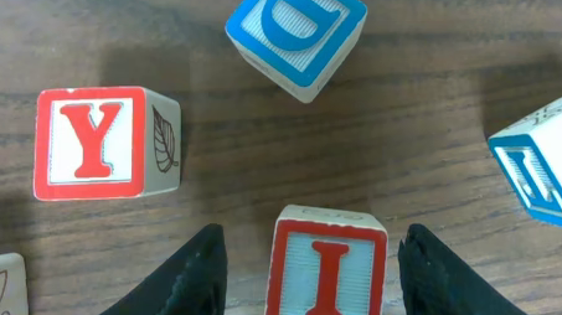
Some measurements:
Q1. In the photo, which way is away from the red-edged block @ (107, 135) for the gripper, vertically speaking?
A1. Down.

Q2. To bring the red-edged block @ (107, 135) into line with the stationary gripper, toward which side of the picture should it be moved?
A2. Right.

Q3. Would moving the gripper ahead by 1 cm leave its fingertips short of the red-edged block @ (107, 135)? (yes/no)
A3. Yes.

